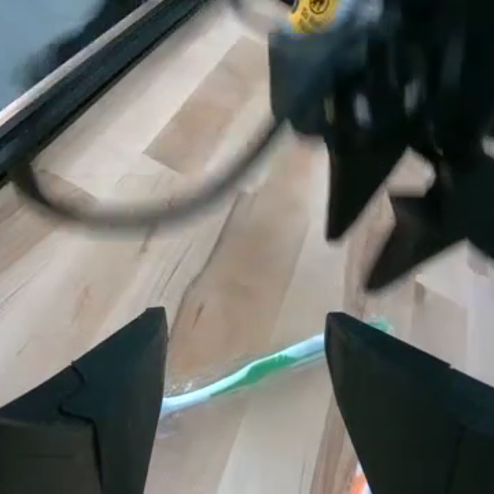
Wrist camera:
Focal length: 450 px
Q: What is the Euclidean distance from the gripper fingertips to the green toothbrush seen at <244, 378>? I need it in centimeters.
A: Distance is 14.1 cm.
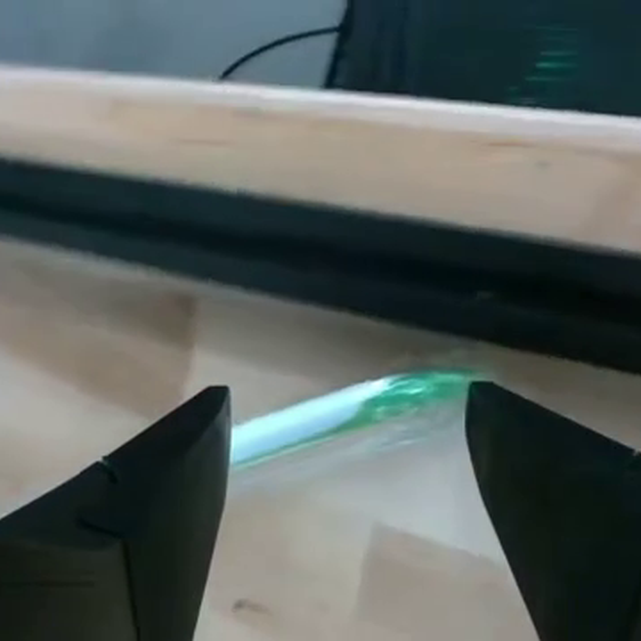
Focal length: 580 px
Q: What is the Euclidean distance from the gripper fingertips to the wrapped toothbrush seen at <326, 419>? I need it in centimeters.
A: Distance is 2.5 cm.
